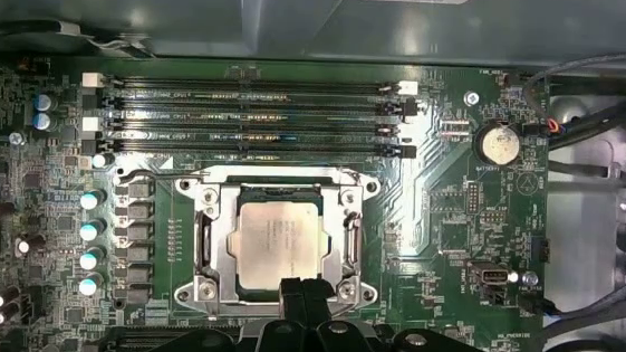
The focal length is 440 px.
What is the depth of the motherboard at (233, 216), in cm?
21.3
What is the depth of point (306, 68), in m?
0.223
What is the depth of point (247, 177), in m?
0.220
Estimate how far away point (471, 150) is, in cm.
23.0
